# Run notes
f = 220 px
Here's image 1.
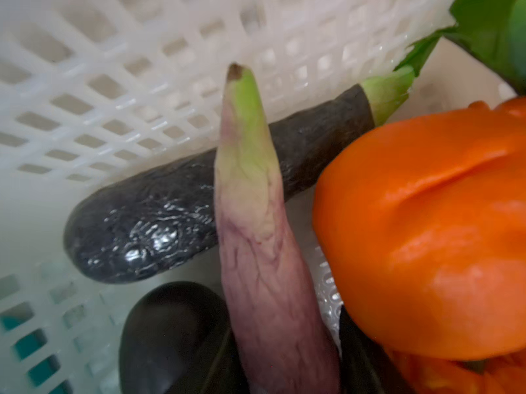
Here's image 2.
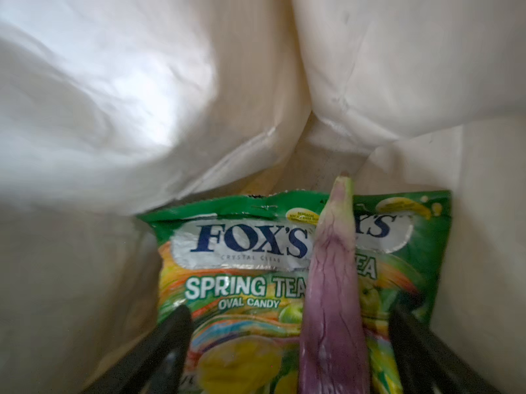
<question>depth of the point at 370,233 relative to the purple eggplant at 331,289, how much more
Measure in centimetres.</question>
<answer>2.4</answer>
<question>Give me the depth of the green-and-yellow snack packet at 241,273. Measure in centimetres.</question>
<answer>13.3</answer>
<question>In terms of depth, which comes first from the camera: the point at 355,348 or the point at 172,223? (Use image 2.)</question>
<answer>point at 355,348</answer>
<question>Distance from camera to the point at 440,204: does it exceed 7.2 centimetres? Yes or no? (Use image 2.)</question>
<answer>yes</answer>
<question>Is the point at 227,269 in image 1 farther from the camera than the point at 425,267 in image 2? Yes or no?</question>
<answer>no</answer>
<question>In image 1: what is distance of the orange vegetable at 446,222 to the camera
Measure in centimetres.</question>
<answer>4.5</answer>
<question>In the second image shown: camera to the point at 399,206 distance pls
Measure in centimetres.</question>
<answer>13.3</answer>
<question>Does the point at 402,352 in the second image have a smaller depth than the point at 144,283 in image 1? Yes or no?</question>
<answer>yes</answer>
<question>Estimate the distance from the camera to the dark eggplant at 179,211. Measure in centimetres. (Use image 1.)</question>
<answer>8.5</answer>
